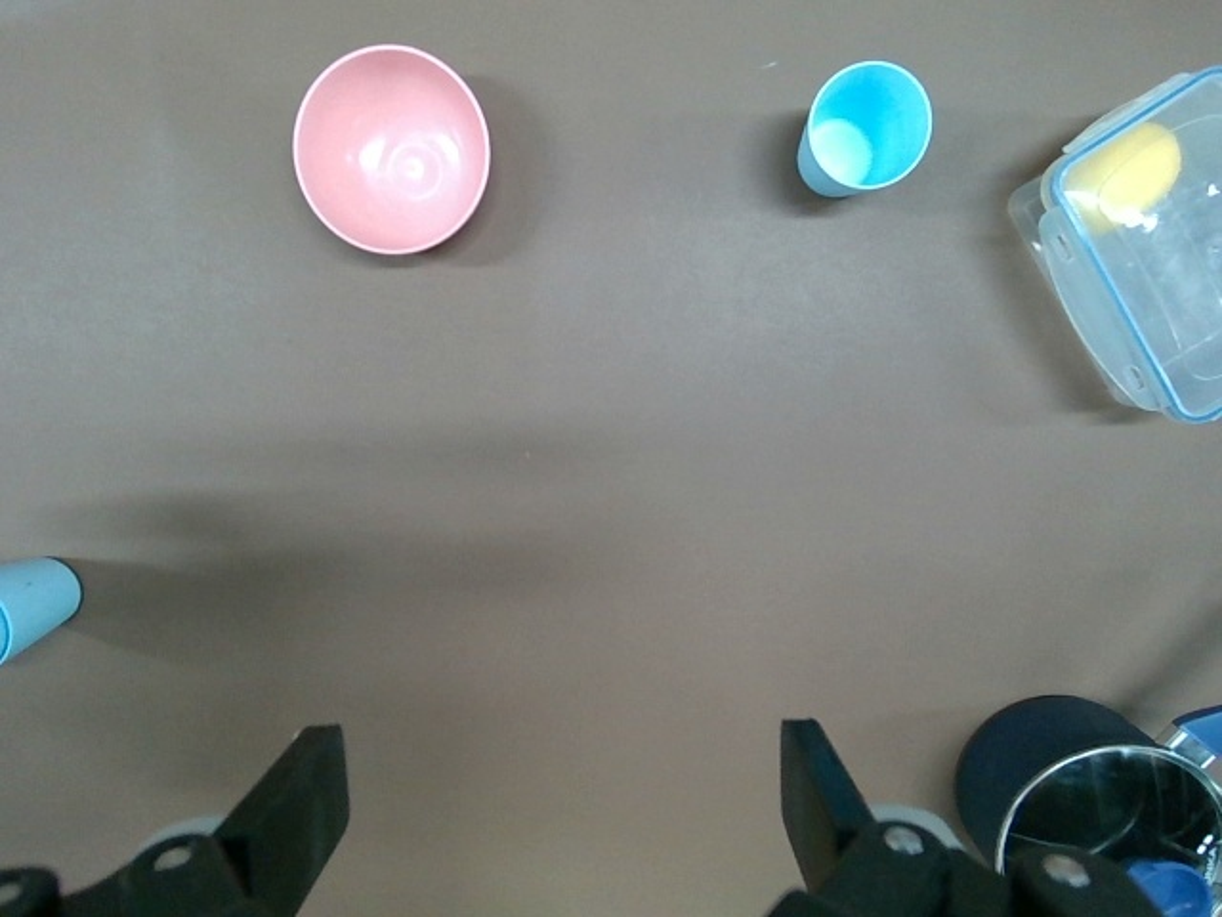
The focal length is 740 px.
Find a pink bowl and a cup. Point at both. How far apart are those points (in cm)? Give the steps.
Pink bowl: pixel (392, 153), depth ≈ 52.9 cm
Cup: pixel (867, 132), depth ≈ 52.1 cm
Difference across the image ≈ 34.0 cm
Depth difference = 52.9 − 52.1 = 0.8 cm
Total distance = √(difference across the image² + depth difference²) = √(34.0² + 0.8²) = 34.0 cm
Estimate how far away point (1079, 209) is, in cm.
47.0
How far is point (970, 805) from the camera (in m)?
0.577
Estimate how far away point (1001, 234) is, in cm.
53.9
